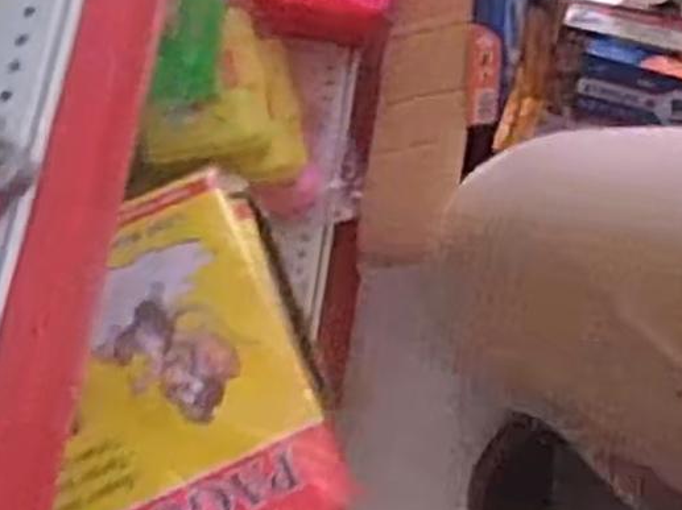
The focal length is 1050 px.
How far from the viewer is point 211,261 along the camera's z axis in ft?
2.074

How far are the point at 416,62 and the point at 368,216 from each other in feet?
0.376

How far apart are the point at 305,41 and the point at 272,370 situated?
0.311 meters

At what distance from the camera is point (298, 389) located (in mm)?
603

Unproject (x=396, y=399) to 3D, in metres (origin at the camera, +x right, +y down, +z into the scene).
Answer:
(0.044, 0.113, 0.827)

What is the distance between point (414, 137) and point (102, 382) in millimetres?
266

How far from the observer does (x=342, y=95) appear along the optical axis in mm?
781

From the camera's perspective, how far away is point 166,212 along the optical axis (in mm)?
646

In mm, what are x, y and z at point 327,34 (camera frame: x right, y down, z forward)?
(-10, -173, 816)

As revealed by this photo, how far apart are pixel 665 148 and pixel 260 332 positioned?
310 mm

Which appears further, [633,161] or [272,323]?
[272,323]

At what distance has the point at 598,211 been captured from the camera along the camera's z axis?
36.7cm

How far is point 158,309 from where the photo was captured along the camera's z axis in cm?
62.4

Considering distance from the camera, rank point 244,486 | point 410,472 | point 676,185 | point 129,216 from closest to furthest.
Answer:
1. point 676,185
2. point 244,486
3. point 129,216
4. point 410,472

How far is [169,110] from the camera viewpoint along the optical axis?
26.62 inches

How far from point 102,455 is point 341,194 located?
0.831 feet

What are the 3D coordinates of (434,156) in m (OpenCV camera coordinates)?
(0.064, -0.067, 0.706)

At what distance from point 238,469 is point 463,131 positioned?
0.267 m

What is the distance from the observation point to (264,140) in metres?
0.688

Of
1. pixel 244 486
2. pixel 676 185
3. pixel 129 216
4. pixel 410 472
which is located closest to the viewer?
pixel 676 185

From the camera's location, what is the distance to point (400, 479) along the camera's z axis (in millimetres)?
817

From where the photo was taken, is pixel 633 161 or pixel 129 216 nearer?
pixel 633 161

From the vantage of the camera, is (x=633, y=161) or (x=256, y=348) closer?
(x=633, y=161)
